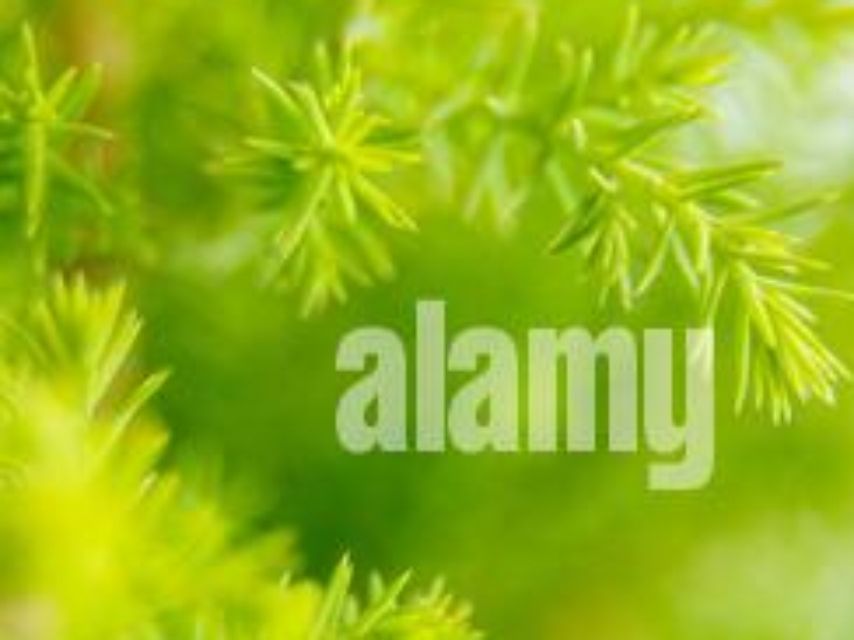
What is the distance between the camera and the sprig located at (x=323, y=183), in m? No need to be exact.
roughly 0.23 metres
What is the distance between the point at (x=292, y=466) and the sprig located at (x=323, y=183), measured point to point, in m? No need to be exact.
roughly 0.06 metres
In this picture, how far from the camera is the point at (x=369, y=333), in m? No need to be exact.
roughly 0.28 metres
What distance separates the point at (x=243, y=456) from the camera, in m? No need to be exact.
roughly 0.29 metres
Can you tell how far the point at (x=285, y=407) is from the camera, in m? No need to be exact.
roughly 0.29 metres
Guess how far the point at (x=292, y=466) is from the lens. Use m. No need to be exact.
roughly 0.29 metres
